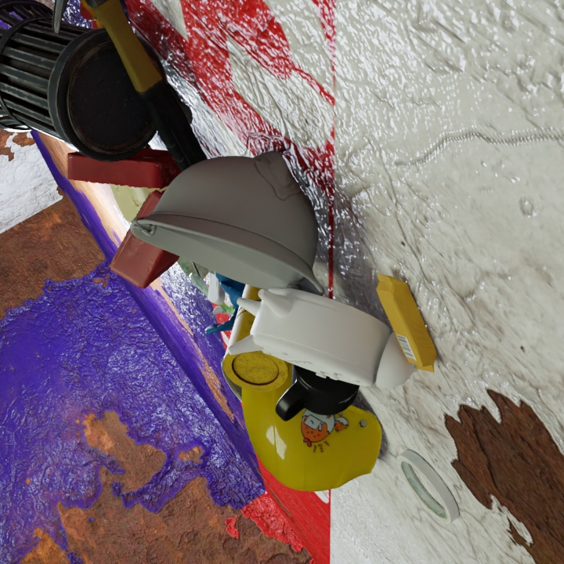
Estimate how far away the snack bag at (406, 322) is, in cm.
60.9
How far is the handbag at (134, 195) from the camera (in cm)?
117.5
